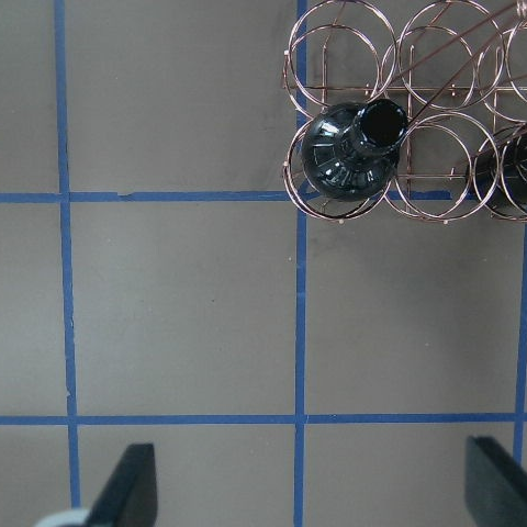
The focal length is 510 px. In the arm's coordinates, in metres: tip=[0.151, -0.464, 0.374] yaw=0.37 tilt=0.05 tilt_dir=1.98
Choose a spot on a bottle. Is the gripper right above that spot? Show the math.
Bottle: pixel (366, 167)
Spot straight below the gripper: (282, 301)
Gap right in the image ≈ 0.054 m
Gap up in the image ≈ 0.115 m
Image right, in the arm's axes = (cos(yaw), sin(yaw)) = (cos(0.37), sin(0.37)) = (0.932, 0.362)
Image up, in the arm's axes = (-sin(yaw), cos(yaw)) = (-0.362, 0.932)
Move = gap right · image right + gap up · image up = 0.054 · (0.932, 0.362) + 0.115 · (-0.362, 0.932) = (0.009, 0.127) m
Goal = tip + move = (0.151, -0.464) + (0.009, 0.127) = (0.160, -0.337) m
Length of the move = √(0.009² + 0.127²) = 0.127 m
Lined up (within 0.02 m)? 0.127 ≥ 0.02, so no
